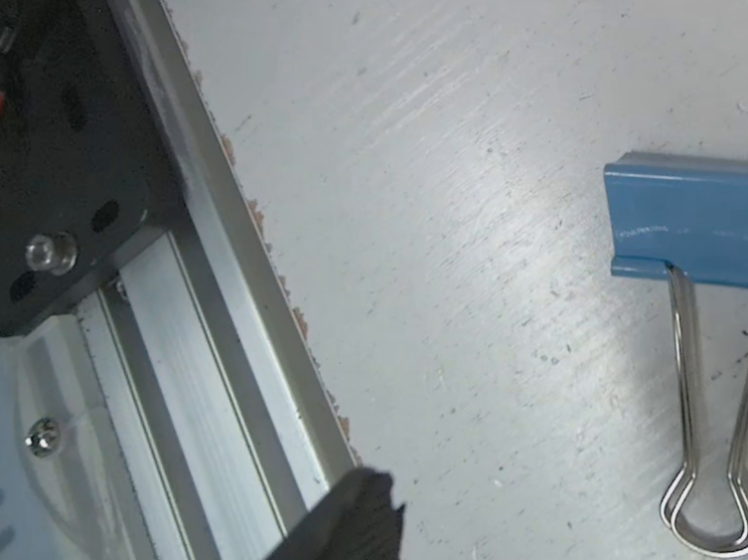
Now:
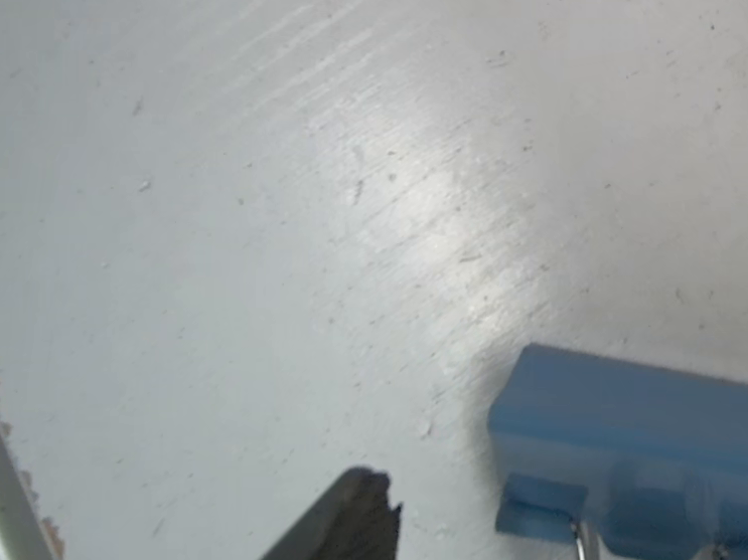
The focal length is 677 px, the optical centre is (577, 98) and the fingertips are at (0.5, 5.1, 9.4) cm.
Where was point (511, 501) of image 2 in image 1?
[621, 256]
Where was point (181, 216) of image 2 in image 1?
[385, 90]
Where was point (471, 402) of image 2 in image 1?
[591, 197]
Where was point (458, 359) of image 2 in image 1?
[581, 168]
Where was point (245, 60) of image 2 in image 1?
out of view
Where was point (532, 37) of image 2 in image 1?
out of view
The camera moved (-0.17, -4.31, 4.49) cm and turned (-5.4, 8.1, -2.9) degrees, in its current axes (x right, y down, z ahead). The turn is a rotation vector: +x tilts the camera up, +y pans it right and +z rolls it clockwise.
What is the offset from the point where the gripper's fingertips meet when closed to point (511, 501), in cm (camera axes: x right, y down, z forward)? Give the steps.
In image 1: (621, 256)
Lens distortion: small
Without the rotation = (621, 256) rotated by (5.4, -8.1, 2.9) degrees = (519, 190)
Parallax in y = 190 - 501 = -311 px
Pixels from centre = 190 - 98 = 92 px
Depth = (focal length × move down - pixels from centre × move ahead) / parallax = (677 × (-4.31) - 92 × 4.49) / (-311) = (-2917.87 - 413.08) / (-311) = -3330.95 / (-311) = 10.7 cm
Right of the camera ≈ -1.1 cm
Down from the camera ≈ 6.0 cm
Offset = (right, down, depth) - fingertips = (-1.1, 6.0, 10.7) - (0.5, 5.1, 9.4) = (-1.6, 0.9, 1.3) cm
Between the fingers? maybe
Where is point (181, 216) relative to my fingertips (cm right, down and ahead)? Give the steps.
In image 1: (385, 90)
Lens distortion: small
Without the rotation = (385, 90) rotated by (5.4, -8.1, 2.9) degrees = (277, 11)
Parallax in y = 11 - 216 = -205 px
Pixels from centre = 11 - 98 = -87 px
Depth = (focal length × move down - pixels from centre × move ahead) / parallax = (677 × (-4.31) - (-87) × 4.49) / (-205) = (-2917.87 - (-390.63)) / (-205) = -2527.24 / (-205) = 12.3 cm
Right of the camera ≈ -7.3 cm
Down from the camera ≈ 2.0 cm
Offset = (right, down, depth) - fingertips = (-7.3, 2.0, 12.3) - (0.5, 5.1, 9.4) = (-7.8, -3.1, 2.9) cm
Between the fingers? no
